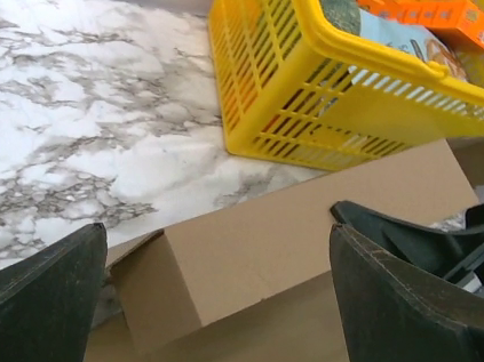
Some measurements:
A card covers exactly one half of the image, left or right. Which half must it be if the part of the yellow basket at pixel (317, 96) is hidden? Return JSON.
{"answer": "right"}
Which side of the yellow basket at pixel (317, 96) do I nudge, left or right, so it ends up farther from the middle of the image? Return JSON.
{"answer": "left"}
